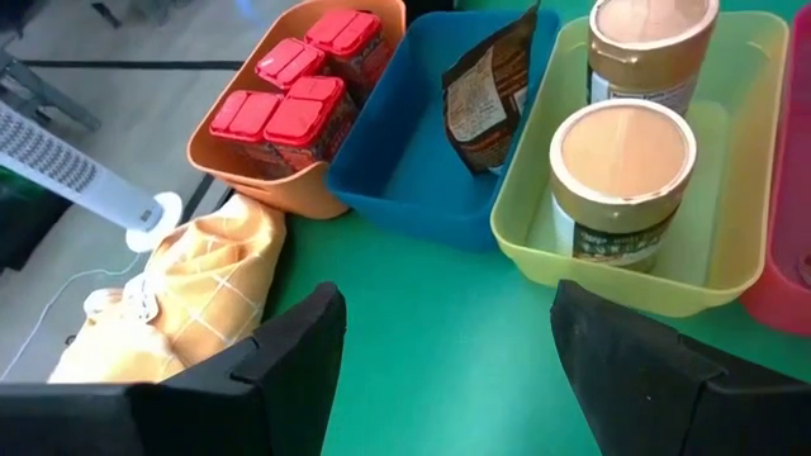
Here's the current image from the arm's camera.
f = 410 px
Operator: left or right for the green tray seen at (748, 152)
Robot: right
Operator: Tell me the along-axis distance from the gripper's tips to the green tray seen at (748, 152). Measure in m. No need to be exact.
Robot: 0.14
